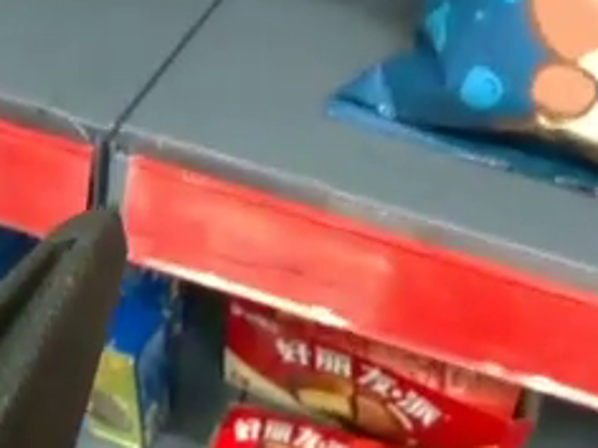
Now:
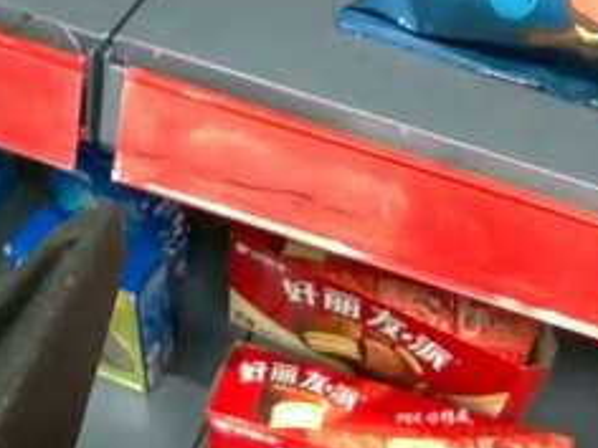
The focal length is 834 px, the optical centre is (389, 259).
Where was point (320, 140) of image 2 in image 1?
[308, 219]
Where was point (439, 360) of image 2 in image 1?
[428, 416]
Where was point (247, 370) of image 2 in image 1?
[241, 428]
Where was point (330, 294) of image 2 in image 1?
[322, 354]
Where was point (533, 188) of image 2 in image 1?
[503, 260]
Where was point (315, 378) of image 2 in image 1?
[308, 435]
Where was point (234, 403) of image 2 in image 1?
out of view
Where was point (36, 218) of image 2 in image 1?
hidden
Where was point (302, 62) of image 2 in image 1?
[291, 147]
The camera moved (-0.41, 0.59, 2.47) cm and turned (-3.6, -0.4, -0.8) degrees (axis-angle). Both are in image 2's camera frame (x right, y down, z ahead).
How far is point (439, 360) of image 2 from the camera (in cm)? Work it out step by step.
In image 1: (428, 416)
Lens distortion: small
With the camera's turn undone = (428, 416) rotated by (3.6, 0.4, 0.8) degrees = (432, 363)
Shift in x = 432 - 439 = -7 px, too small to triangulate
Depth by eye ≈ 60.0 cm
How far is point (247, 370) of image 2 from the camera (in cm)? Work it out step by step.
In image 1: (241, 428)
Lens distortion: small
With the camera's turn undone = (241, 428) rotated by (3.6, 0.4, 0.8) degrees = (247, 372)
Shift in y = 372 - 370 = 2 px, too small to triangulate
Depth by eye ≈ 54.0 cm
